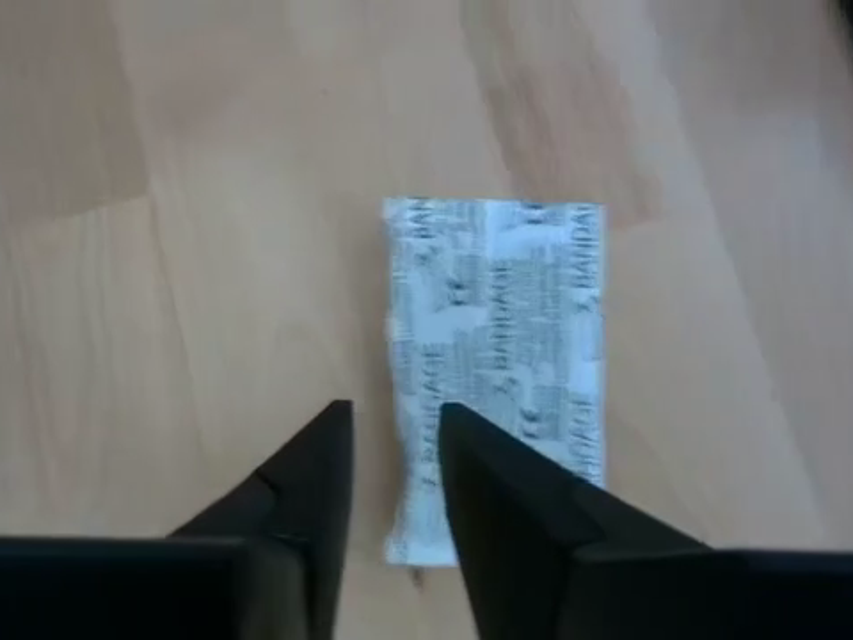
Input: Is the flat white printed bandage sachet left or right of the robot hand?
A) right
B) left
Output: A
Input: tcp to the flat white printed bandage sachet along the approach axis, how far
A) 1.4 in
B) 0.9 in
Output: A
